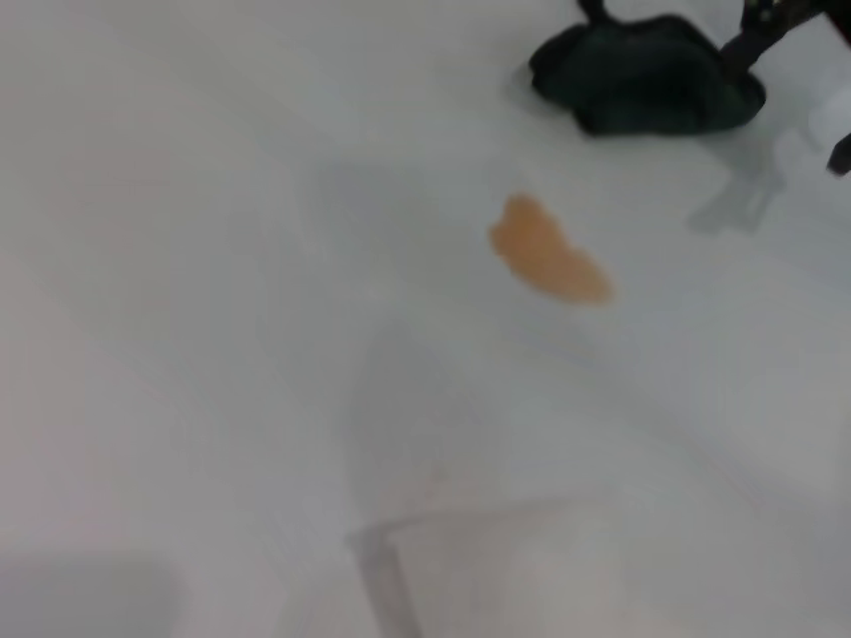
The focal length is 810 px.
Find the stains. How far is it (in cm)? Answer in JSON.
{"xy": [548, 261], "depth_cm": 37.1}
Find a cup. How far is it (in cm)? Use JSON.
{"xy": [532, 573], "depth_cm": 29.9}
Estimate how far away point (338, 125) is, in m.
0.374
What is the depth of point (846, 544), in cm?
34.4
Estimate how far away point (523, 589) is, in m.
0.295
